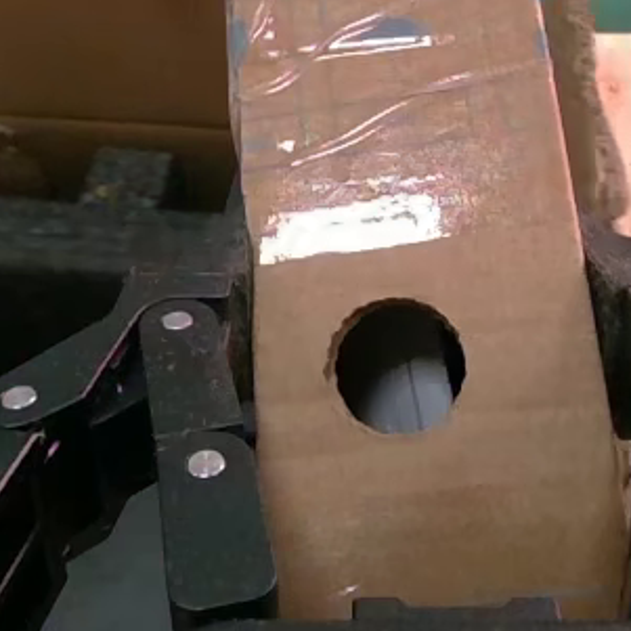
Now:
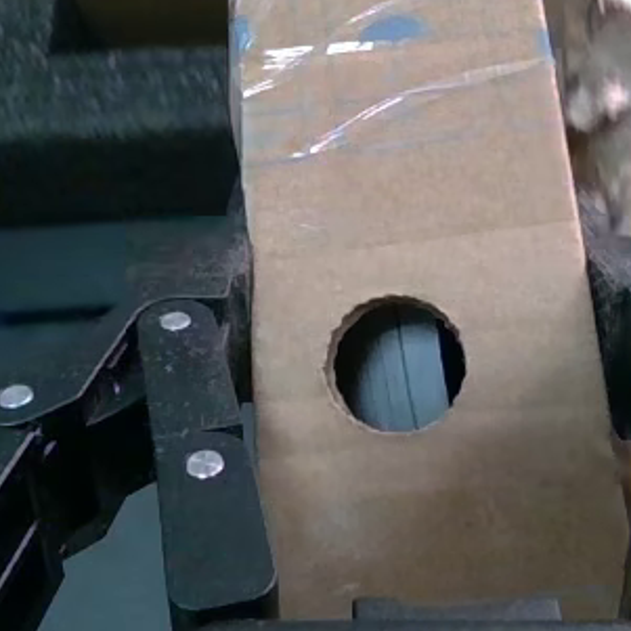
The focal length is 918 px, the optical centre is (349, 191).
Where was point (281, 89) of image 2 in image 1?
moved
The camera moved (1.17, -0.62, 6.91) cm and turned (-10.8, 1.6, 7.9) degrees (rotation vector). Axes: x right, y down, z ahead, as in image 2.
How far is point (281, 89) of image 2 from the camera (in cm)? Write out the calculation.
In image 1: it moved, so can't triangulate
Depth: about 14.4 cm
